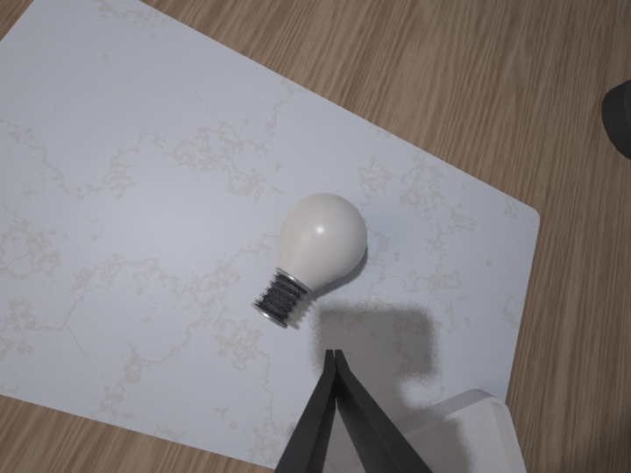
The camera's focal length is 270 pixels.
Horizontal and vertical move so the jaws point at the bulb located at (313, 251)? Tell me briefly.
Roughly 11 millimeters left and 62 millimeters up.
how far to the spot at (554, 240) from the fingertips
Tell me briefly.
Estimated at 246 millimeters.
In camera terms, does the TCP go up or down to point at the spot at (567, 80)? Answer in a sentence.
Head up to aim at the spot at (567, 80).
what is distance of the bulb located at (313, 251) to the camera
Answer in a sentence.
That's 147 millimeters.
Horizontal alignment with the spot at (567, 80) requires moving which way, left or right? Tell me briefly.
Right, I think.
How far ahead of the fingertips, along the gripper's axis, is the spot at (397, 286)? Tell me briefly.
Estimated 63 millimeters.
Please report the left/right offset of the spot at (397, 286) from the gripper. Tell me briefly.
Maybe 53 millimeters right.
